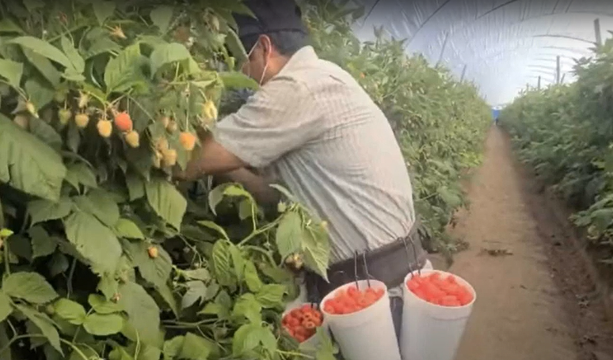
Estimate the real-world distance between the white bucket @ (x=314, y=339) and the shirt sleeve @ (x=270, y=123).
About 1.7 ft
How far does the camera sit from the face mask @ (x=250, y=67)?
About 9.8 ft
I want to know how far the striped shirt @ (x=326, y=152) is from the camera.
About 9.5 ft
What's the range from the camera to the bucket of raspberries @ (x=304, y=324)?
About 9.4 ft
